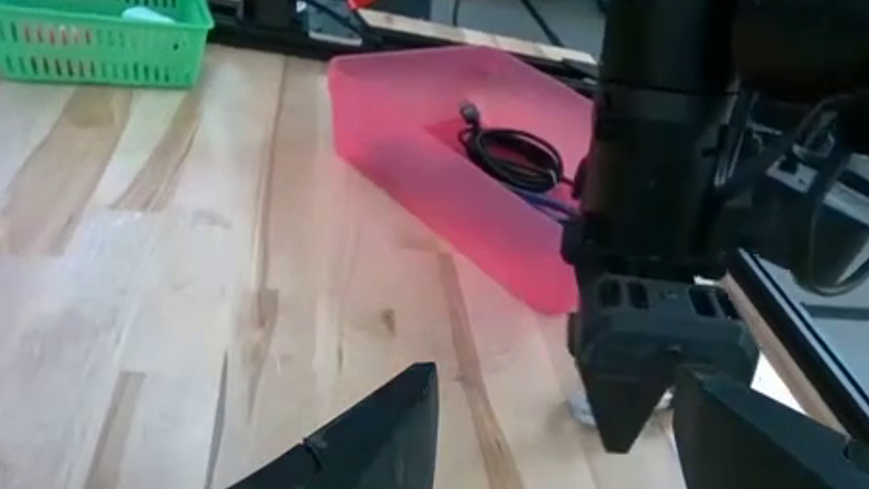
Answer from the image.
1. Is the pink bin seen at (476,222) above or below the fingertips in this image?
above
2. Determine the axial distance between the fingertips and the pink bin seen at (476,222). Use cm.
30 centimeters
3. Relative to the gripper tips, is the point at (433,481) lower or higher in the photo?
lower
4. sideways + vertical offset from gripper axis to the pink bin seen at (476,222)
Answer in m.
left 0.03 meters; down 0.05 meters
